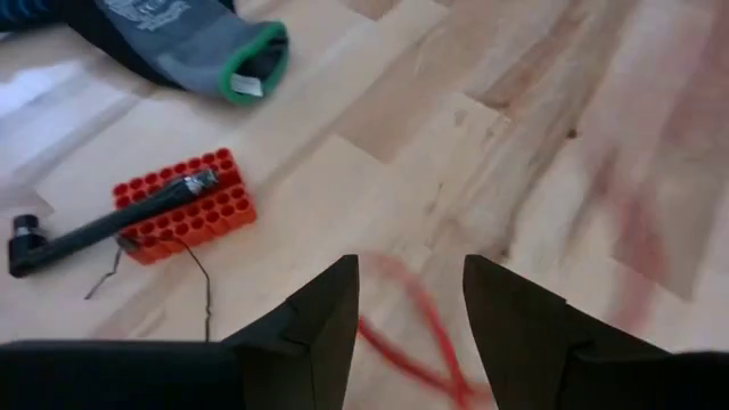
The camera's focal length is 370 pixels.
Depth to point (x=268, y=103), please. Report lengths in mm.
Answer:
Approx. 249 mm.
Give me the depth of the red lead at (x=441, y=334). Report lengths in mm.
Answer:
Approx. 180 mm.
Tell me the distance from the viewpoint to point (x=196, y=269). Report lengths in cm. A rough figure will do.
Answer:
Approx. 19 cm.
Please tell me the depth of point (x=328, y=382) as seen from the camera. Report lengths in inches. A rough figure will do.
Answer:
Approx. 3 in.
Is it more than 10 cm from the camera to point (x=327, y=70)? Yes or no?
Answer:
Yes.
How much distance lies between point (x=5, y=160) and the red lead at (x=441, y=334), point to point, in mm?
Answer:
Approx. 273 mm.
